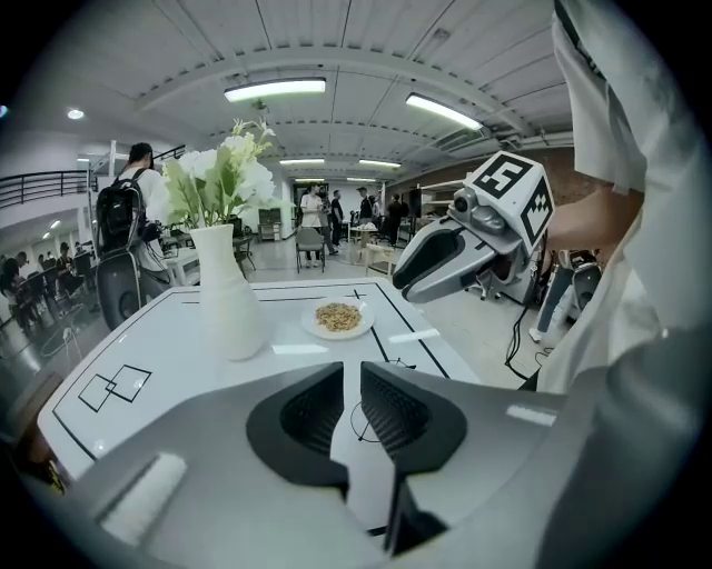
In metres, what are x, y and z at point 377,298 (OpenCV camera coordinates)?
(0.073, 0.047, 0.450)

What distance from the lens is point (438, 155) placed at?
3.530 metres

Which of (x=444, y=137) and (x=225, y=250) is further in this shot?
(x=444, y=137)

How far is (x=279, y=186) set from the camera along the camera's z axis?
4.603 metres

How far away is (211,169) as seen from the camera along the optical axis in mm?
128

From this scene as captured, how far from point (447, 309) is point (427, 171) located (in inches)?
186.14

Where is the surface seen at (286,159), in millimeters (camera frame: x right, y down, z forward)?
(-1772, -3369, 3861)

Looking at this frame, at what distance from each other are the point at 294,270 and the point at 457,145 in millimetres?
4377

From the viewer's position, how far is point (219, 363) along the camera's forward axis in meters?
0.219

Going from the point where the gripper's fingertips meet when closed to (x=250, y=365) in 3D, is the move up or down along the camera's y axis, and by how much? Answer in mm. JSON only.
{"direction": "down", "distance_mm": 83}

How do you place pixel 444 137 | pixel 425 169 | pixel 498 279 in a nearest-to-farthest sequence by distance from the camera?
1. pixel 498 279
2. pixel 444 137
3. pixel 425 169

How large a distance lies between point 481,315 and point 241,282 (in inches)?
99.52

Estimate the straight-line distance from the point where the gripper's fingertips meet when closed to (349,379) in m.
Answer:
0.144

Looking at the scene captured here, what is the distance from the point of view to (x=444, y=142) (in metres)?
2.828

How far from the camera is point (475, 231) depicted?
5.81 inches

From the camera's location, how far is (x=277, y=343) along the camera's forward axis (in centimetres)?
27.9

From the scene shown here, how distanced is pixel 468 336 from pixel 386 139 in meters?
4.264

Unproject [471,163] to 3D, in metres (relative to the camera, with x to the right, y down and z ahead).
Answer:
(2.929, -2.859, 3.050)

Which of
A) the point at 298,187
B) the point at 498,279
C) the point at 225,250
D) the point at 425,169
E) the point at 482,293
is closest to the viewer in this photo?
the point at 498,279

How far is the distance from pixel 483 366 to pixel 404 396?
5.748 feet

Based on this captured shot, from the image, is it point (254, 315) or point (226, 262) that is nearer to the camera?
point (226, 262)

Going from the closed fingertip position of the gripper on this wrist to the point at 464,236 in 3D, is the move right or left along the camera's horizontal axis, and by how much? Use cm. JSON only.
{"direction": "right", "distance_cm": 11.5}

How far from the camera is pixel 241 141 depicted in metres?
0.145

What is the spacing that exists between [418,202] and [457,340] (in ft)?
11.539

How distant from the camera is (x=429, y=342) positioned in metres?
0.288

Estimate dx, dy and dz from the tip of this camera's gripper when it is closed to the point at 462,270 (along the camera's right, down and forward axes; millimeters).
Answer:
(99, -63, 33)

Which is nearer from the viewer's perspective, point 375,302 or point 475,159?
point 375,302
